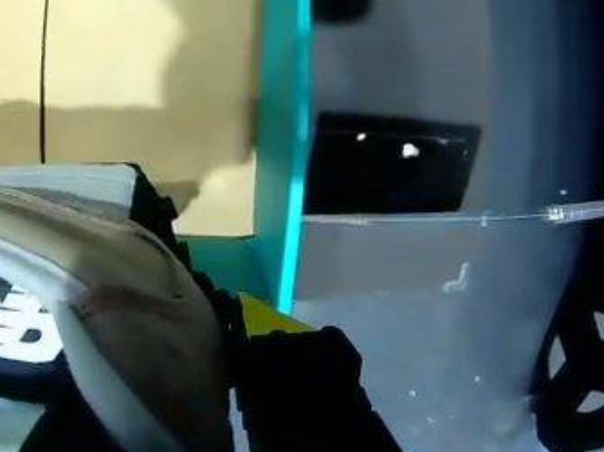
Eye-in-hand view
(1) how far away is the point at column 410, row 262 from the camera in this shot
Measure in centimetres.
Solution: 45.4
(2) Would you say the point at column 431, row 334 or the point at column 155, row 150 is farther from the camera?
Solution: point at column 431, row 334
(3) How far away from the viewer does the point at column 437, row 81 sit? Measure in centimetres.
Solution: 39.0
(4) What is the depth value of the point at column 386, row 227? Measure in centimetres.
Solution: 42.9
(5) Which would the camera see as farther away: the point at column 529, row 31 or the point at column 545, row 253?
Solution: point at column 545, row 253
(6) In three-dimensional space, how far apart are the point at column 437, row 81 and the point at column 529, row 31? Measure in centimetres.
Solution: 19.0
